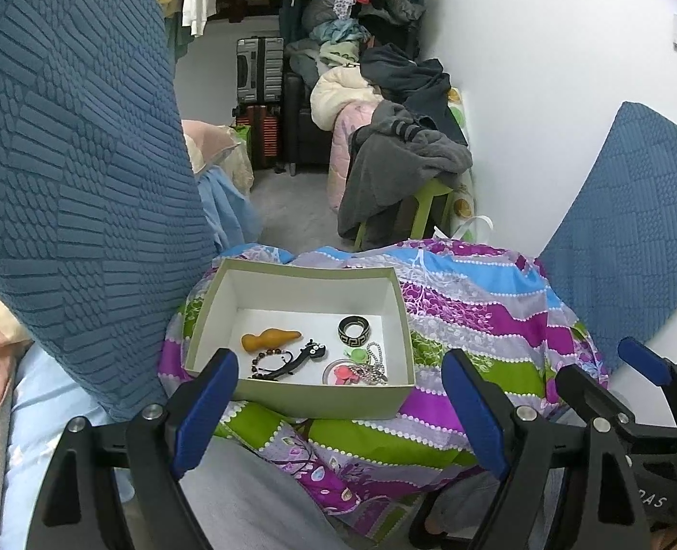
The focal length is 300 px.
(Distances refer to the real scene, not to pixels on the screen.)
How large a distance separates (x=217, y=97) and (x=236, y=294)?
2.050m

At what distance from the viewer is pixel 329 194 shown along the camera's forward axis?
142.4cm

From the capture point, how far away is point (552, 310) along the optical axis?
20.05 inches

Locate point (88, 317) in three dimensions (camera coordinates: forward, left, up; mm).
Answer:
(178, 207, -36)

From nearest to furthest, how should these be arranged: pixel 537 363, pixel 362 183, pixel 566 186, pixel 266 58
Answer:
pixel 537 363 < pixel 566 186 < pixel 362 183 < pixel 266 58

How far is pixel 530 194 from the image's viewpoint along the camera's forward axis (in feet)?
2.322

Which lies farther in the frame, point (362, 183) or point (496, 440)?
point (362, 183)

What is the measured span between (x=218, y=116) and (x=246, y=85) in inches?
29.21

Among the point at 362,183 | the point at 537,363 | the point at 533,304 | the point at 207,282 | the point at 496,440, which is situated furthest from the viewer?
the point at 362,183

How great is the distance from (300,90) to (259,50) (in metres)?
0.338

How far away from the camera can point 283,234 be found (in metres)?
1.289

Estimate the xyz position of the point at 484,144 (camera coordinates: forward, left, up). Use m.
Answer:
(0.902, -0.529, 0.473)

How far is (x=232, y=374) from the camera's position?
11.0cm

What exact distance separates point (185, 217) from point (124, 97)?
0.667ft

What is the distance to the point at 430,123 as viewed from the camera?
2.908 ft

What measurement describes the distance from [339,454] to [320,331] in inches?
7.44

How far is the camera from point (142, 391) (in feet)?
0.804

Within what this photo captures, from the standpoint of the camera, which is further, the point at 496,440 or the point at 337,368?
the point at 337,368

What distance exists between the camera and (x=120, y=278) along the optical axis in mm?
233

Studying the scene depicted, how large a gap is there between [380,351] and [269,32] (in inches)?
84.25

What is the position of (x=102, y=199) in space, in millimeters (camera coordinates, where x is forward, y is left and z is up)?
(202, 217, 69)

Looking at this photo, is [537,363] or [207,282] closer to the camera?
[207,282]

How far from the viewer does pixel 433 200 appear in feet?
3.009
